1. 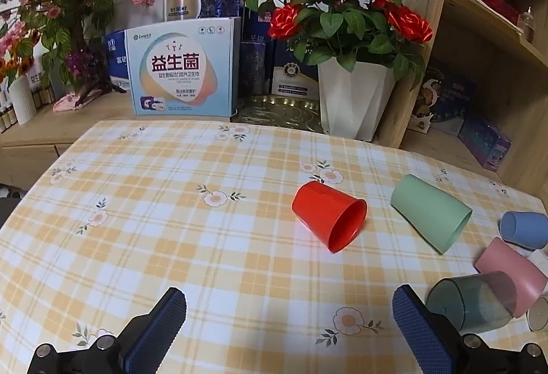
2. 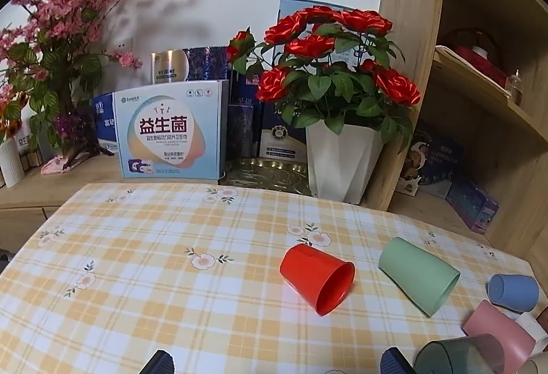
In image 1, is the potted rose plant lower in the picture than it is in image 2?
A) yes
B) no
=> B)
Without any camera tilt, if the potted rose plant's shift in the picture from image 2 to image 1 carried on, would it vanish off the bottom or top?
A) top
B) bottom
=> A)
